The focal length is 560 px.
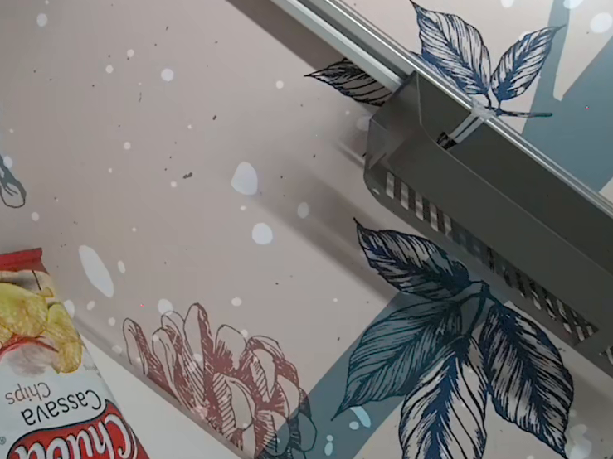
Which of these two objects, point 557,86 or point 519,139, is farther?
point 557,86

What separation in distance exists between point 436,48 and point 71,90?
0.373 meters

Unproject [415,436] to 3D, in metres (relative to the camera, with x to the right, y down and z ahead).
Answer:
(0.110, 0.216, 0.722)

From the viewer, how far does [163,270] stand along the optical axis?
638 mm

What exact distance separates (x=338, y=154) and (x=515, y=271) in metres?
0.196

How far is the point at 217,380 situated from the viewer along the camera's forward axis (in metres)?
0.685

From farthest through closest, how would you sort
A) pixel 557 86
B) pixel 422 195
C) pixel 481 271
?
pixel 557 86, pixel 481 271, pixel 422 195

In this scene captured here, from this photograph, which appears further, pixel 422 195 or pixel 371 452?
pixel 371 452

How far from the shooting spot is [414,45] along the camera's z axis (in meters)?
0.580

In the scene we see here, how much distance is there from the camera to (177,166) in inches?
23.63

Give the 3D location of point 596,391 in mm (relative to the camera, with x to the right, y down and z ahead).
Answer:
(284, 153, 714)

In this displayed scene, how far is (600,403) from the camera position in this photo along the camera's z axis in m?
0.719

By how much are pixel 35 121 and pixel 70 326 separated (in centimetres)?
22.0

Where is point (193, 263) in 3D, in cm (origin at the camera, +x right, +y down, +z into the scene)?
(-13.2, 3.5, 63.7)

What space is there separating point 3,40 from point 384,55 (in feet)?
1.288

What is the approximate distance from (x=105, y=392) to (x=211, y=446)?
171 mm

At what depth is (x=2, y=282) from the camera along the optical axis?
0.489 metres

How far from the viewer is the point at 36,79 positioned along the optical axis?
553 millimetres

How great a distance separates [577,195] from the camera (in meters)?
0.569

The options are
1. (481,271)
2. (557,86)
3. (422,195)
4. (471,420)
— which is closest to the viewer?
(422,195)

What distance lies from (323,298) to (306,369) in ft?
0.283

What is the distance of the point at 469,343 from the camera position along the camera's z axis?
2.263 feet

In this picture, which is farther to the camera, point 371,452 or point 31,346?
point 371,452
